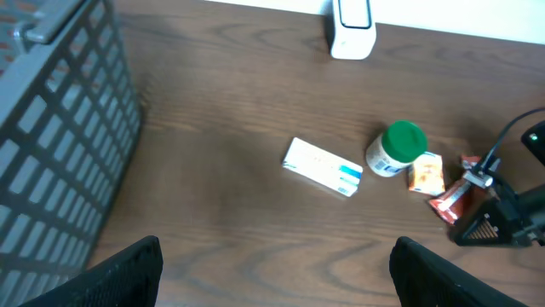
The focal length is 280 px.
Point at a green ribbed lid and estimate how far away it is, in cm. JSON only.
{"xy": [404, 136], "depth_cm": 42.5}
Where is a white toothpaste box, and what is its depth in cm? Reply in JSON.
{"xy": [332, 170], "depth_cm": 44.6}
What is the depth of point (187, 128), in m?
0.465
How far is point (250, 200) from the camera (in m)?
0.426
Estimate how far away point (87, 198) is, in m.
0.292
